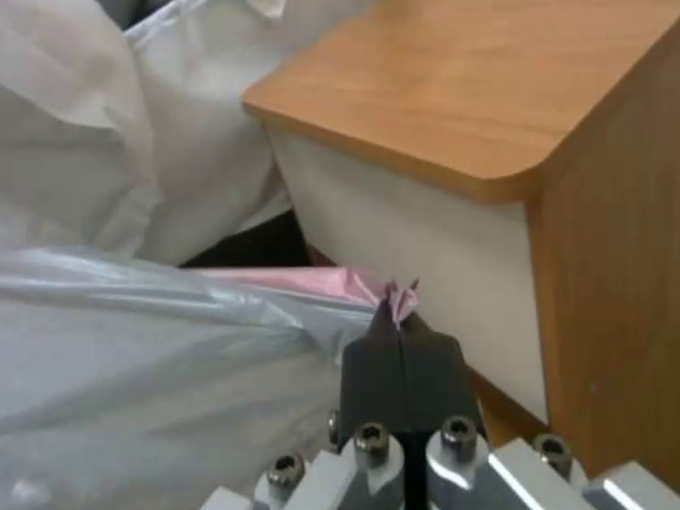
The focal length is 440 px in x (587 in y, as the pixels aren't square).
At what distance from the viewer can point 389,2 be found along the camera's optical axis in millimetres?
550

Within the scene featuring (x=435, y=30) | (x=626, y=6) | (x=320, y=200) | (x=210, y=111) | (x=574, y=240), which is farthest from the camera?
(x=210, y=111)

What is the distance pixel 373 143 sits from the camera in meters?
0.294

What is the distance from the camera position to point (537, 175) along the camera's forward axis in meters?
0.210

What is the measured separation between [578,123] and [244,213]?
0.463m

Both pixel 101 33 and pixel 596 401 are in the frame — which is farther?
pixel 101 33

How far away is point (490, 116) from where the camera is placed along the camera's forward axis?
257mm

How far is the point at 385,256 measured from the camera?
410mm

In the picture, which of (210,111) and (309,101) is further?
(210,111)

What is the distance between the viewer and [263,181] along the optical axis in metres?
0.615

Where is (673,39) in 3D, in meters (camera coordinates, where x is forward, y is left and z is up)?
(0.250, -0.195, 0.095)

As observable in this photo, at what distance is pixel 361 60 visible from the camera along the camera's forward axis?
1.413 ft

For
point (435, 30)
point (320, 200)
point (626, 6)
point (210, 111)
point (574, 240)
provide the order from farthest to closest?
point (210, 111), point (320, 200), point (435, 30), point (626, 6), point (574, 240)

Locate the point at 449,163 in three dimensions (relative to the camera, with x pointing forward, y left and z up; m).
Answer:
(0.239, -0.060, 0.037)

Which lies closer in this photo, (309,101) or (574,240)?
(574,240)

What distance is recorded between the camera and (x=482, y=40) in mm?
344

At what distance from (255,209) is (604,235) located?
1.488 feet

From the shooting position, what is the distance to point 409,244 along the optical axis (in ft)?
1.181

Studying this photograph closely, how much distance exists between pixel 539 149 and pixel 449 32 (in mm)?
204

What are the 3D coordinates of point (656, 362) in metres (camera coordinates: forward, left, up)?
(0.360, -0.273, -0.069)

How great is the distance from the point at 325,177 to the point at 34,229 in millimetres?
294

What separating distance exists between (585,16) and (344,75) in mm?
205

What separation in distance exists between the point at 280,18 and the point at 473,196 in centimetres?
44.8
